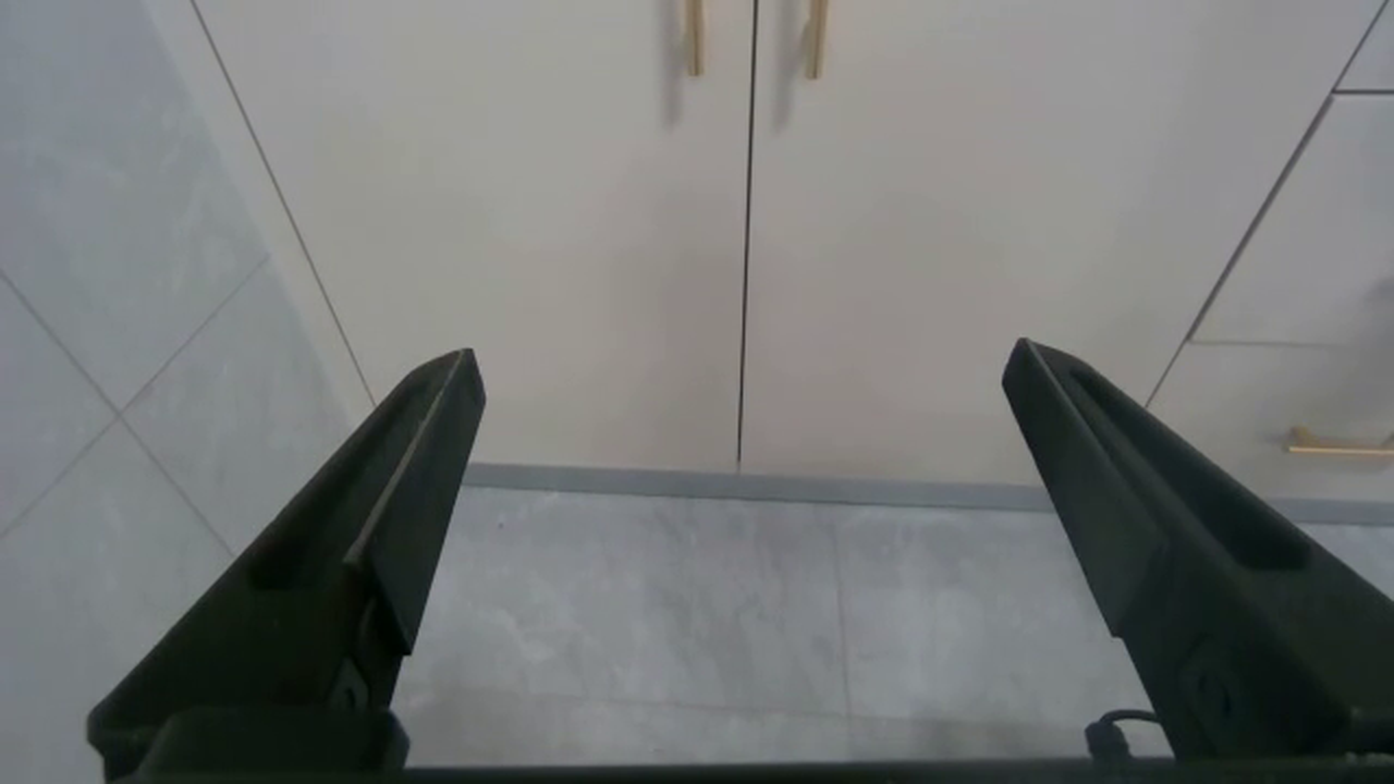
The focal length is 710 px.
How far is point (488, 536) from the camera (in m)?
0.874
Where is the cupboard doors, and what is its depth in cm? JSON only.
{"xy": [545, 218], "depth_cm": 58.9}
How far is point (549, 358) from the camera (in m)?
0.696
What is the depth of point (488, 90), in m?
0.517
